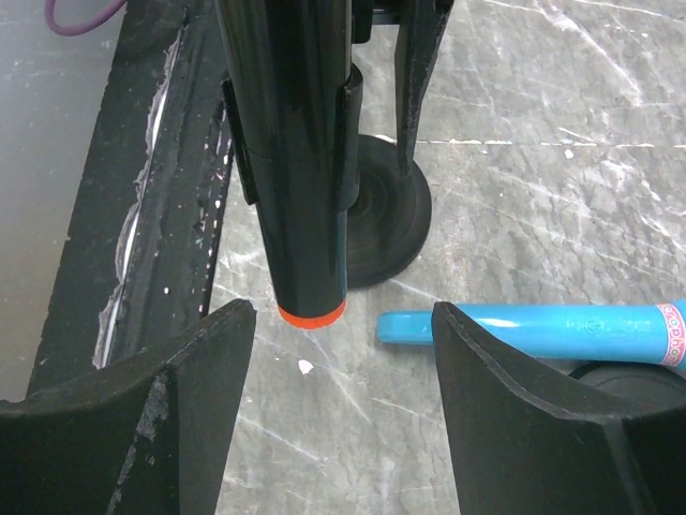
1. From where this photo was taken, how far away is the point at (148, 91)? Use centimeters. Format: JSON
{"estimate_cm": 39.0}
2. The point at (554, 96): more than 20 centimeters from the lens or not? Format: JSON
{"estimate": true}
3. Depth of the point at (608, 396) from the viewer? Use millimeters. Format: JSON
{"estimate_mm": 75}
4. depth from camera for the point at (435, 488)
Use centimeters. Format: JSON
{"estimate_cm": 28.1}
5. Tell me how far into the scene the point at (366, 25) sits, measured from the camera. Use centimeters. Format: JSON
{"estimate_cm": 24.3}
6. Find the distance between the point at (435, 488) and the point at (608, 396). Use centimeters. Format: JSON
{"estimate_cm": 23.8}
